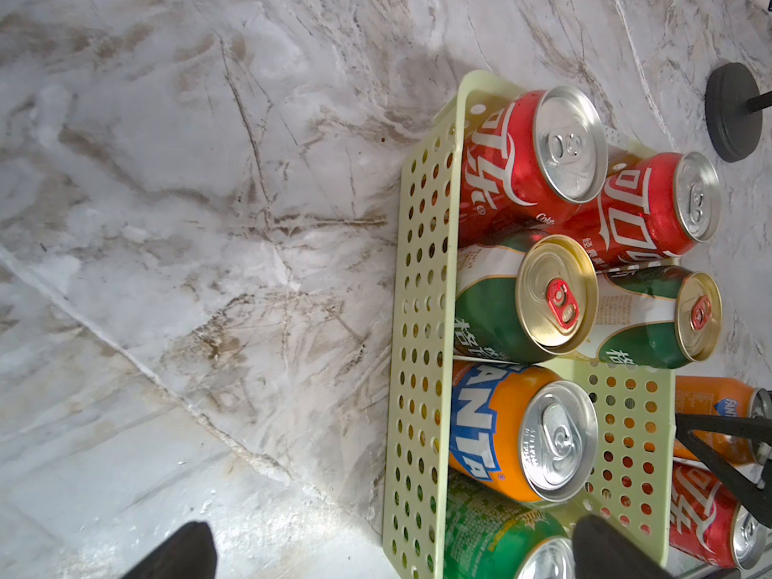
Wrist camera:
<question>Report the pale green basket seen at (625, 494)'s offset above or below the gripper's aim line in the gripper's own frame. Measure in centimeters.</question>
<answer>16.1 centimeters down</answer>
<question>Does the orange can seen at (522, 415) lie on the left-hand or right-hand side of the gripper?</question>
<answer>right</answer>
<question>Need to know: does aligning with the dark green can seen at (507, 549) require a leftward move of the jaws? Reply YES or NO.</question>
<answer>NO</answer>
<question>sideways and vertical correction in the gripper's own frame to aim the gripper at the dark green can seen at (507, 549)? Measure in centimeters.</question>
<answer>5.4 centimeters right, then 7.9 centimeters down</answer>
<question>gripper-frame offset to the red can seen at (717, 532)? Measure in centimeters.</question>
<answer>23.7 centimeters right, then 15.9 centimeters down, then 11.6 centimeters forward</answer>
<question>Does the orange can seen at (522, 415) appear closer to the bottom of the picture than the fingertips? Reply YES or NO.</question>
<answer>NO</answer>
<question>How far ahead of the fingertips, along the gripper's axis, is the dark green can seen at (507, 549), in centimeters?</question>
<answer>5.0 centimeters</answer>
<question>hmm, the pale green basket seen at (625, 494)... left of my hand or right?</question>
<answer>right</answer>
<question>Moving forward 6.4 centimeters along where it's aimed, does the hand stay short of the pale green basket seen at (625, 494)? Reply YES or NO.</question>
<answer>YES</answer>
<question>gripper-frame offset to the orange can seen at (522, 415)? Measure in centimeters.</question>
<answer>5.9 centimeters right, then 2.2 centimeters down, then 7.2 centimeters forward</answer>
